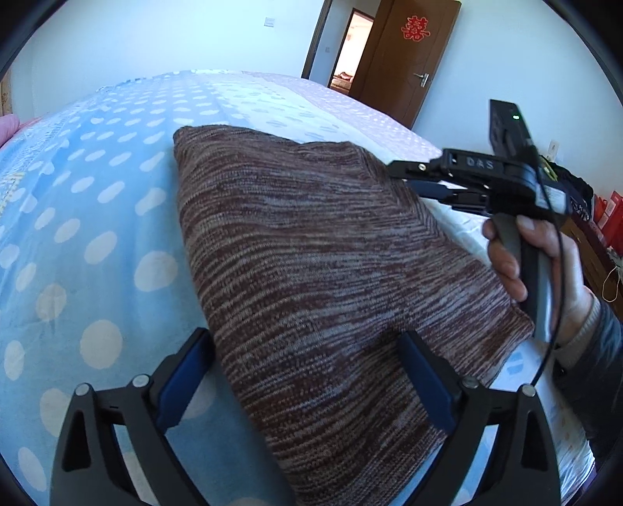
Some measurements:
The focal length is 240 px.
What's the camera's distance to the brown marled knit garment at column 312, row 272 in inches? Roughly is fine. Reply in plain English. The depth is 5 inches.
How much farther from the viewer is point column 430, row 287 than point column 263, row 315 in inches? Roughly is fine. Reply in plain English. 2 inches farther.
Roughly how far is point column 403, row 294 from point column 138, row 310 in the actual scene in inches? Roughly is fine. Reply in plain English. Approximately 6 inches.
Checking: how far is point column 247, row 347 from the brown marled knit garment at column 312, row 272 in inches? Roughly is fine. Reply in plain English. I'd say 2 inches.
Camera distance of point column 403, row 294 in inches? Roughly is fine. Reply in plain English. 5 inches or so.
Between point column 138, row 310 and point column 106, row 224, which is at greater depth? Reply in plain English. I'd go with point column 106, row 224.
